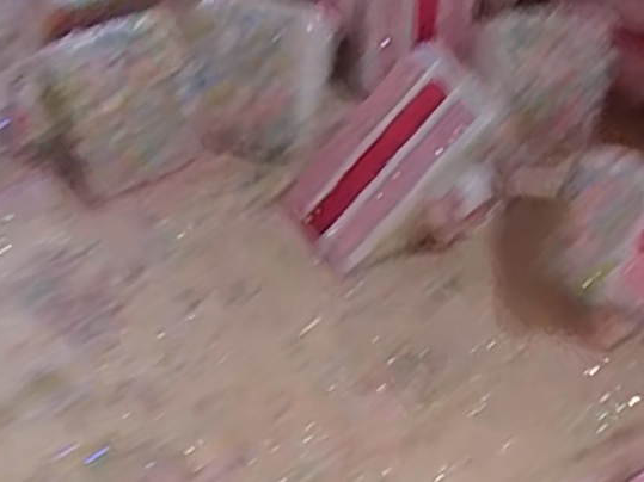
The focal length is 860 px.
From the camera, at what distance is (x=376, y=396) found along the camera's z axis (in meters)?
0.318

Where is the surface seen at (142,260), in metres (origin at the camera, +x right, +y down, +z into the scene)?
(-0.072, 0.008, 0.349)

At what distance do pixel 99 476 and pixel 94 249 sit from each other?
9.7cm

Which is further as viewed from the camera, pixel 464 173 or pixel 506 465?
pixel 464 173

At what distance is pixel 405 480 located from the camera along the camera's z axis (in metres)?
0.298

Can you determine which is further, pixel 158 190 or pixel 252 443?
pixel 158 190

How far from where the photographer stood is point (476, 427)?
0.314m

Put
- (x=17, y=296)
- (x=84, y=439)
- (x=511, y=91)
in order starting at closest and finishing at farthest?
(x=84, y=439)
(x=17, y=296)
(x=511, y=91)

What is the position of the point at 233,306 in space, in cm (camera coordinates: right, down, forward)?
(-3.5, 2.6, 34.2)

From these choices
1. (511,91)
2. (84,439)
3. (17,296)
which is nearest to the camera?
(84,439)

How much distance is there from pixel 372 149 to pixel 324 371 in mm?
91

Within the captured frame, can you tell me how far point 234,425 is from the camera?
1.014 feet

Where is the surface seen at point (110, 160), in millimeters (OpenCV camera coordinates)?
(-85, -33, 350)

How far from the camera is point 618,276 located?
0.300 metres

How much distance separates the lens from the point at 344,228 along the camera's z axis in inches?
13.63

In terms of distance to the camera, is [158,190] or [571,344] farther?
[158,190]

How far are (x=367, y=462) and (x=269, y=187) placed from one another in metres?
0.129

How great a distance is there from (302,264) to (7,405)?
4.82 inches

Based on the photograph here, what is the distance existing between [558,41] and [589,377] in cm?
14.3

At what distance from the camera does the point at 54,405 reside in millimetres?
307

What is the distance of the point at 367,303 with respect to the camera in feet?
1.125

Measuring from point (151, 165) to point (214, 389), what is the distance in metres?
0.104

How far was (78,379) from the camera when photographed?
0.315 meters
